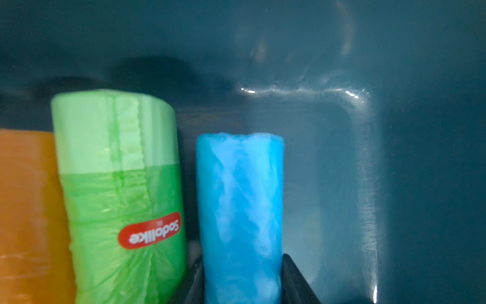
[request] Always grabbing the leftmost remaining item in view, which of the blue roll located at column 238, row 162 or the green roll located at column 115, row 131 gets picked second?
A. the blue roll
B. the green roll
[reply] A.
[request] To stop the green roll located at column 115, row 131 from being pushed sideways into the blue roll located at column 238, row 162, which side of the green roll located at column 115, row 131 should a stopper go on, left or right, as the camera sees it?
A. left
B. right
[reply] B.
